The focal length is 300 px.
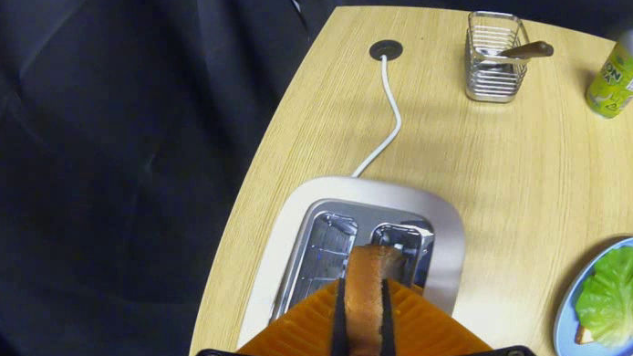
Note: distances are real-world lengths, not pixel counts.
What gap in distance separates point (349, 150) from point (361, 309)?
309mm

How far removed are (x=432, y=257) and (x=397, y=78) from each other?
0.35m

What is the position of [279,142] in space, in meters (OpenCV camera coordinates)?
(-0.057, -0.060, 0.446)

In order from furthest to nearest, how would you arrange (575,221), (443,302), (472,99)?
(472,99) → (575,221) → (443,302)

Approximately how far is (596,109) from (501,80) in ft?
0.55

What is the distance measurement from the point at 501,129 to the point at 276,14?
674 mm

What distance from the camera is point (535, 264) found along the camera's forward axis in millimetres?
256

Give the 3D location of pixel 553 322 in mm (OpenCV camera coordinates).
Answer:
(252, 196, 217)

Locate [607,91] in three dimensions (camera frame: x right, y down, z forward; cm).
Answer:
(37.0, -12.5, 23.1)

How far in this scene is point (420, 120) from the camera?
0.38 m

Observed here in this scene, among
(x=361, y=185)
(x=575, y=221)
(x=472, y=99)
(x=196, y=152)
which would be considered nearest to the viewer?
(x=361, y=185)

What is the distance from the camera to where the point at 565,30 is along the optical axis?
0.34 m

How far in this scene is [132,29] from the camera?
0.48 m

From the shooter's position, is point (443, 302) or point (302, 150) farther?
point (302, 150)

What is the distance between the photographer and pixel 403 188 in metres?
0.18

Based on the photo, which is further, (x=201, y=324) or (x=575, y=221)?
(x=201, y=324)

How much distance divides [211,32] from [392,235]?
71.3 cm

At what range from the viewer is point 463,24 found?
41.5cm

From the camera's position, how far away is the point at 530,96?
328 millimetres

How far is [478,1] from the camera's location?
48.7 centimetres

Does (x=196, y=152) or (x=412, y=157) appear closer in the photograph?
(x=412, y=157)

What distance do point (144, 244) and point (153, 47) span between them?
0.49 metres

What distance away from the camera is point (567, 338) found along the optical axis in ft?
0.62
